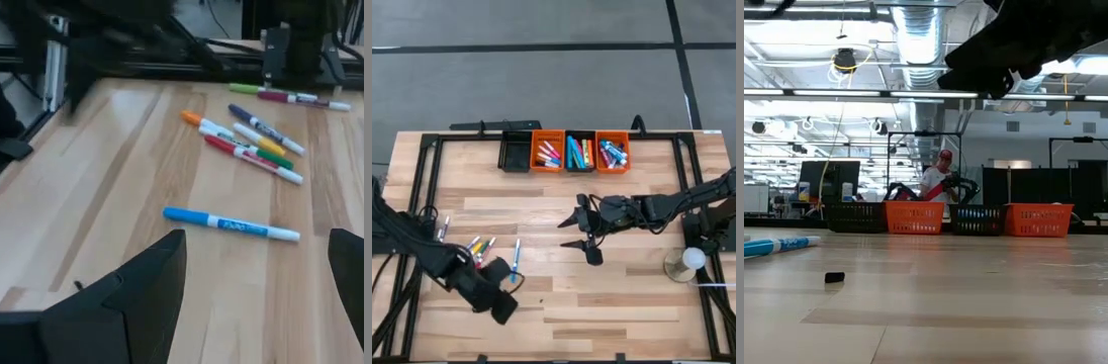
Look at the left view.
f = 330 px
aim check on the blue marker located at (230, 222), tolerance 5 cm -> No
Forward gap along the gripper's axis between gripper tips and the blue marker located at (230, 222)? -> Roughly 19.0 cm
